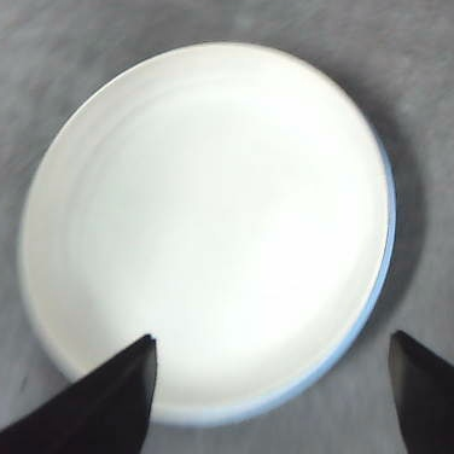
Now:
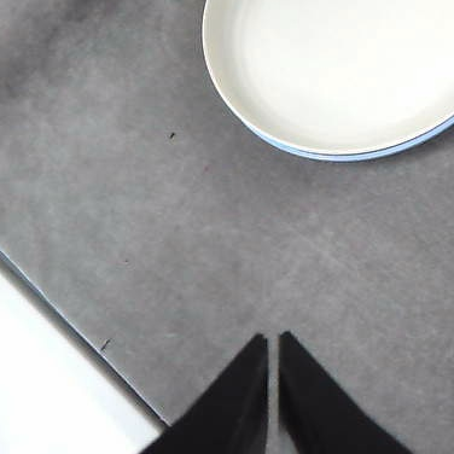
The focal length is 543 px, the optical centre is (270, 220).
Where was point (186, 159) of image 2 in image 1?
hidden
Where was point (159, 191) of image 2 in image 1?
out of view
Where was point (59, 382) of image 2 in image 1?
out of view
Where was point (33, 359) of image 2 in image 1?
out of view
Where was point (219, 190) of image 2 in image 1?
out of view
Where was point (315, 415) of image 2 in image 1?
on the gripper
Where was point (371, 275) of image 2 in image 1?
out of view
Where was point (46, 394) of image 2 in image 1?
out of view
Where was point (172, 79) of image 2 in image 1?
[13, 316]
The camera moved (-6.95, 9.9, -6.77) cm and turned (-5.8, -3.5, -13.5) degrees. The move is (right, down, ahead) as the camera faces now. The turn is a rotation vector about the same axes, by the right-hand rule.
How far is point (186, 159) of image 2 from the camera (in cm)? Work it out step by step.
Match in image 1: hidden, so can't triangulate
Estimated depth ~ 39.8 cm
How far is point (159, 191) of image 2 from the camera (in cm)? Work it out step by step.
Match in image 1: out of view, so can't triangulate
Estimated depth ~ 39.7 cm
